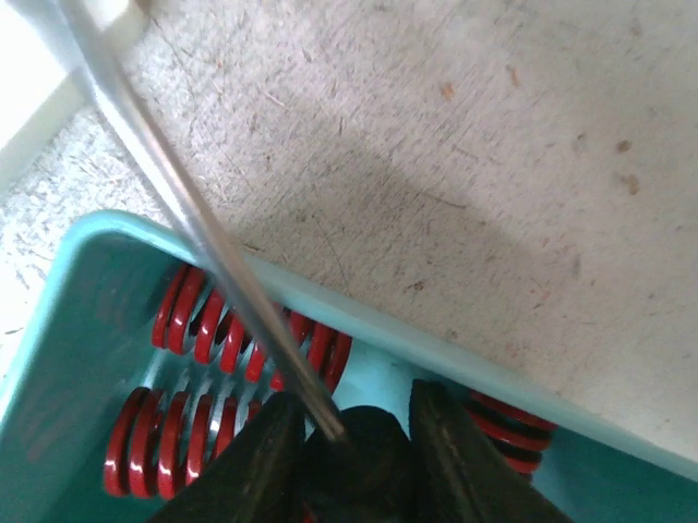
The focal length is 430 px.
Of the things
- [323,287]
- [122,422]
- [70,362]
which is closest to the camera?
[70,362]

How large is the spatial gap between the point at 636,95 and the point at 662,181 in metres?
0.033

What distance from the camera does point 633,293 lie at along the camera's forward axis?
16.0 centimetres

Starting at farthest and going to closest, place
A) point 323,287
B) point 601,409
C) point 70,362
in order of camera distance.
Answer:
point 601,409 → point 323,287 → point 70,362

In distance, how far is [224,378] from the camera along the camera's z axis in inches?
5.14

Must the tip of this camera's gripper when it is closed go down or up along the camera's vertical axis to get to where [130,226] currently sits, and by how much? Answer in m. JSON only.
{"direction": "up", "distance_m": 0.038}

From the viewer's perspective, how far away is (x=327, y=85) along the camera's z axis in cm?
13.6

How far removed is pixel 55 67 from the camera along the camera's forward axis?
124 millimetres

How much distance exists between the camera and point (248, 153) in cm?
13.5

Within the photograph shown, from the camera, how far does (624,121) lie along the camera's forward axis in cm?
15.1

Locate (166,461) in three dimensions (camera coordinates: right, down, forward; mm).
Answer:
(-48, 54, 112)

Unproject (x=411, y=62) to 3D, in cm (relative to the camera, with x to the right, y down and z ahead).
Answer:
(2.2, -6.5, 13.9)

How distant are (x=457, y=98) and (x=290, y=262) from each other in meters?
0.079

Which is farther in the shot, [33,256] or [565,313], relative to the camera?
[565,313]

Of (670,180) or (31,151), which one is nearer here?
(31,151)

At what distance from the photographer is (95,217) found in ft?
0.216

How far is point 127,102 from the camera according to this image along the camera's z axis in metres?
0.128

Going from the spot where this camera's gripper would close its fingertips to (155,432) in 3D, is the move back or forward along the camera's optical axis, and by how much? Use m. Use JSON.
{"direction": "forward", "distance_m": 0.021}

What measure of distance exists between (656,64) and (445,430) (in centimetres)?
15.9

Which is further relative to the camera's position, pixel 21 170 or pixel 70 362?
pixel 21 170

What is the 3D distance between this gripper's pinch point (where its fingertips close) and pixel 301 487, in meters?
0.022

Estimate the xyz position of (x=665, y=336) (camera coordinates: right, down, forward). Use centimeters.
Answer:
(12.5, 3.0, 16.3)

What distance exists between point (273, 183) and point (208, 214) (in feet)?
0.074

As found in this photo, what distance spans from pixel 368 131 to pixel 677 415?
166mm

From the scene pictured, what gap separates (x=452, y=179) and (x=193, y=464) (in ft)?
0.387

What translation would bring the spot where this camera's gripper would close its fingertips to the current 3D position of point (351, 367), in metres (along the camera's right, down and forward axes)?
(0.001, 0.004, 0.048)

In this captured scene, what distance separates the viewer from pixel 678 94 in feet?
0.502
